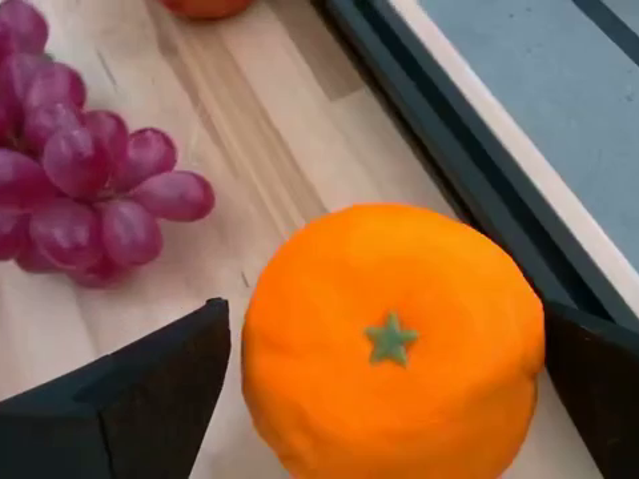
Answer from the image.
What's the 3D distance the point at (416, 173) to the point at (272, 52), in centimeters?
8.5 cm
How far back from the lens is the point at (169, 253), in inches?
6.3 in
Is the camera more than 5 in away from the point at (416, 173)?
yep
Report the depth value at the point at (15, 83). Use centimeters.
14.3 cm
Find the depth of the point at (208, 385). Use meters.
0.092 m
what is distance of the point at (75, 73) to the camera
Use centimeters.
15.0 cm
